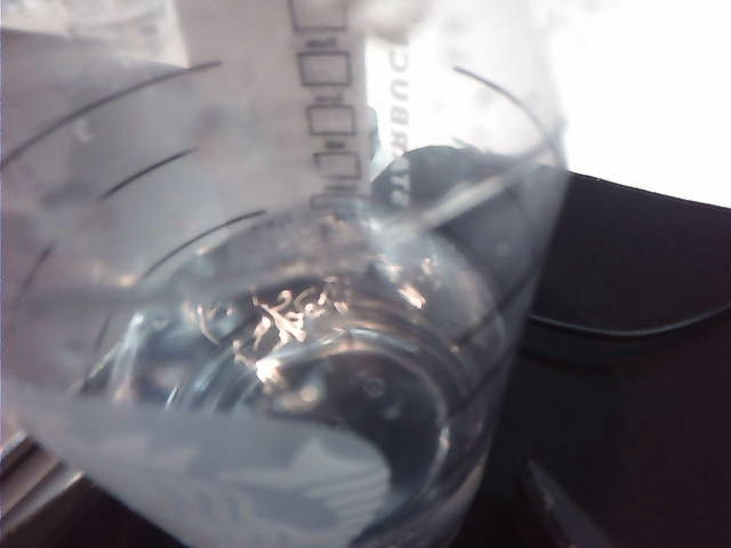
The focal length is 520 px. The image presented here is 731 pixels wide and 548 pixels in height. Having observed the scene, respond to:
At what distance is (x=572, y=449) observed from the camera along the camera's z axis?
4.53 inches

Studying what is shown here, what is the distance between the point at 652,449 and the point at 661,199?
3.73 inches

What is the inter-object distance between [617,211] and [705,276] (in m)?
0.04

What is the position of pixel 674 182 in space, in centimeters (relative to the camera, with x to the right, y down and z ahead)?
(10.7, -3.2, 18.4)

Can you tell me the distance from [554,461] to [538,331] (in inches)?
1.42

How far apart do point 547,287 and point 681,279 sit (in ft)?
0.12

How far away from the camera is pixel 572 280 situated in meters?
0.15

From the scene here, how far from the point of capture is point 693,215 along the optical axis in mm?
167

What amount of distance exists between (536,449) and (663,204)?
0.334 feet

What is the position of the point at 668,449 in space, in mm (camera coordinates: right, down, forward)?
(64, 38, 113)

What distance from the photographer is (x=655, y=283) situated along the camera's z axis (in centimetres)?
14.7

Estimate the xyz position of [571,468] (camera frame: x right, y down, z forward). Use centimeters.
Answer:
(4.3, 4.2, 11.2)

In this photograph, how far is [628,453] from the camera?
0.371 feet

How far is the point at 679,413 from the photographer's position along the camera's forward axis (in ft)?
0.39

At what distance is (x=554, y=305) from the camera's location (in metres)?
0.14

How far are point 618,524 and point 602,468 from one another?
11 mm

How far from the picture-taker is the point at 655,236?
16.1 cm

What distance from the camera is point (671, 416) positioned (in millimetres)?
118
